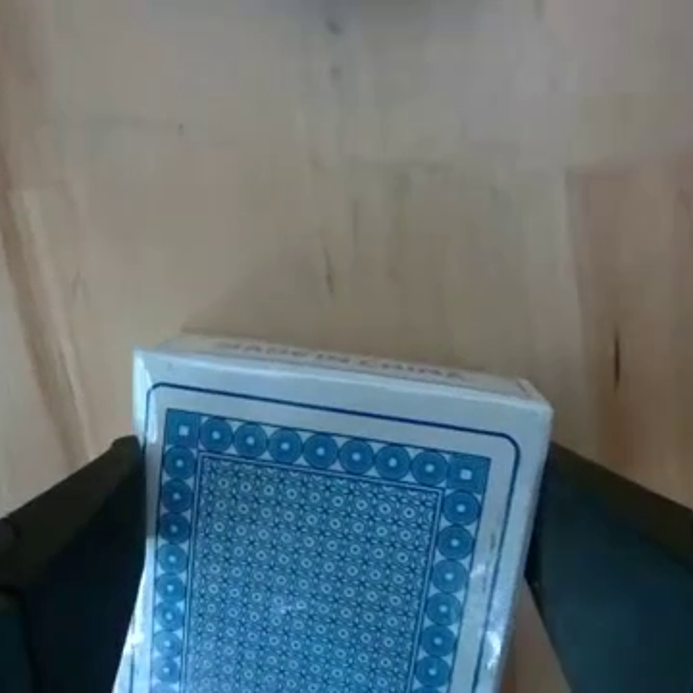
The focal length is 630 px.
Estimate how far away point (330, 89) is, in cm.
10.2
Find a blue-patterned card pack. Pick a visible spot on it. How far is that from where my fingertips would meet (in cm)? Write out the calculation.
Where the fingertips would meet: at (332, 461), depth ~ 11.0 cm
Blue-patterned card pack: at (343, 468), depth ~ 8.9 cm
Forward = object depth - fingertip depth = 8.9 - 11.0 = -2.1 cm
Right of the fingertips ~ 0.0 cm
Down from the fingertips ~ -0.2 cm
Total distance = sqrt(forward**2 + right**2 + down**2) = sqrt((-2.1)**2 + 0.0**2 + (-0.2)**2) = 2.1 cm
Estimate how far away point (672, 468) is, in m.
0.104
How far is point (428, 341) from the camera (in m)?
0.107
